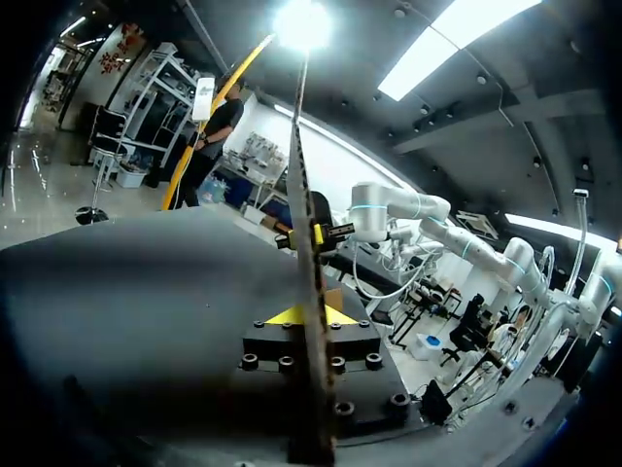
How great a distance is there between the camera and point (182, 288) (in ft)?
0.88

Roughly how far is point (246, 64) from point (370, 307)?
1.88 meters

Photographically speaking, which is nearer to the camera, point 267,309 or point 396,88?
point 267,309

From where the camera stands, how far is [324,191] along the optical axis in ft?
15.96

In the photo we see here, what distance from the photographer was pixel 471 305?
2.23 m

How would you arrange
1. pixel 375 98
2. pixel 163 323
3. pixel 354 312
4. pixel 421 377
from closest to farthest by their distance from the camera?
pixel 163 323 → pixel 354 312 → pixel 421 377 → pixel 375 98

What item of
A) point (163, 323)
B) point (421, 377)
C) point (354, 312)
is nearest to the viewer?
point (163, 323)

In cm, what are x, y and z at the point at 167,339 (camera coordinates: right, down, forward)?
(-17.0, 13.0, 16.9)

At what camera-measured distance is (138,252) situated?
10.18 inches

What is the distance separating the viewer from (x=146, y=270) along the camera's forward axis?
9.43 inches

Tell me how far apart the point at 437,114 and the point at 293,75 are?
3.01m

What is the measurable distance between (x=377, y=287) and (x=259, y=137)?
176.74 inches

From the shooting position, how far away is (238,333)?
257mm

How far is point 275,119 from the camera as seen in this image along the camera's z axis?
456.2cm

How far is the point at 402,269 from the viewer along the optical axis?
78.04 inches

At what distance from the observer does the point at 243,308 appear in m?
0.32

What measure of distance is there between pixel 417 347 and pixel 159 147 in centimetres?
459.3

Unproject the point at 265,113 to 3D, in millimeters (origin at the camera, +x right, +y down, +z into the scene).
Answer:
(-1184, -2902, 4519)

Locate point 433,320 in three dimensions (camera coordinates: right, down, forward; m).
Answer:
(3.180, 2.422, 4.316)

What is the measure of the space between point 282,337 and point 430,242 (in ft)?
5.40

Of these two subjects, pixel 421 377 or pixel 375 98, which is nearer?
pixel 421 377

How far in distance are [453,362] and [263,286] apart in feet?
11.59

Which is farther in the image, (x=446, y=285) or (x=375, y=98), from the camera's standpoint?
(x=446, y=285)
